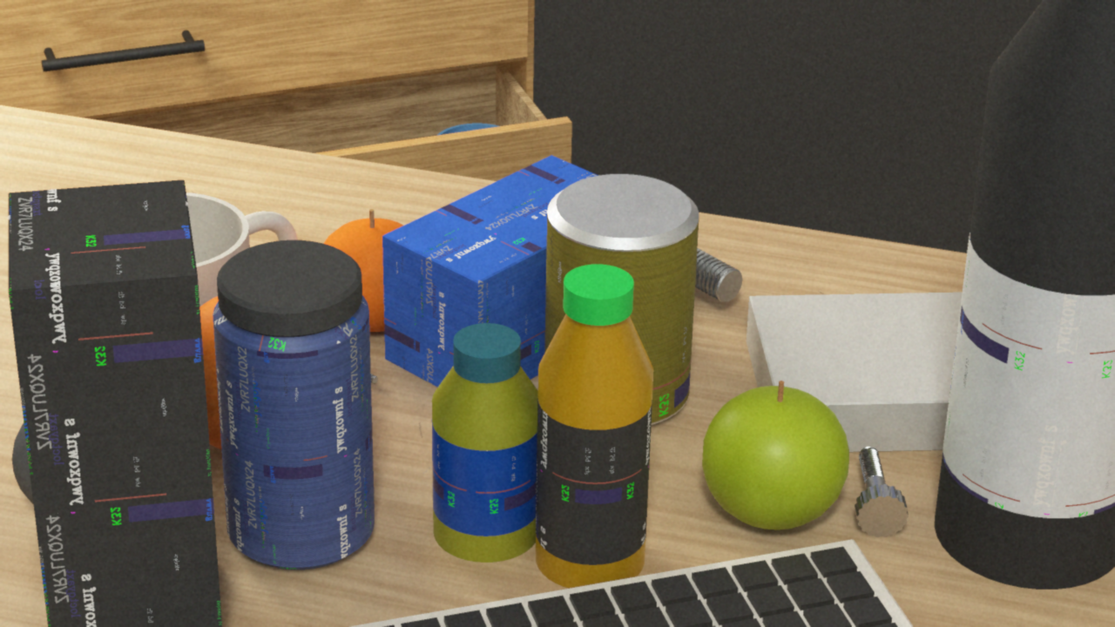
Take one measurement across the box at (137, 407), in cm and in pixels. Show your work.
Physical size ≈ 7.2 cm
Edges: (22, 416), (206, 402)
Size in pixels = sqrt((206 - 22)^2 + (416 - 402)^2) = 185 px
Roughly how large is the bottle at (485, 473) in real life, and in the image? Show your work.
Physical size ≈ 11.2 cm
Edges: (485, 323), (485, 562)
Size in pixels = 562 - 323 = 239 px
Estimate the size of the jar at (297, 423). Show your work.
Physical size ≈ 14.9 cm
Edges: (286, 241), (307, 569)
Size in pixels = sqrt((307 - 286)^2 + (569 - 241)^2) = 329 px
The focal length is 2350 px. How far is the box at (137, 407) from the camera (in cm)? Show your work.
Depth = focal length * physical size / size in pixels = 2350 * 7.2 / 185 = 91.5 cm
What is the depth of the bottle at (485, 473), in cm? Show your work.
Depth = focal length * physical size / size in pixels = 2350 * 11.2 / 239 = 110.1 cm
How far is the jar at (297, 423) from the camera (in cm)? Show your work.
Depth = focal length * physical size / size in pixels = 2350 * 14.9 / 329 = 106.4 cm
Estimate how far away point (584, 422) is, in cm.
101.2
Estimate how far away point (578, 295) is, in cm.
99.4
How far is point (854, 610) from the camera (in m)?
1.023
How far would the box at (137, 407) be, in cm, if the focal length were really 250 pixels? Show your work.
Depth = focal length * physical size / size in pixels = 250 * 7.2 / 185 = 9.7 cm
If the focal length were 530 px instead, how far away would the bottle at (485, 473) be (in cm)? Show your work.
Depth = focal length * physical size / size in pixels = 530 * 11.2 / 239 = 24.8 cm
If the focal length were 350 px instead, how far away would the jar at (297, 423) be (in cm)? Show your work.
Depth = focal length * physical size / size in pixels = 350 * 14.9 / 329 = 15.9 cm
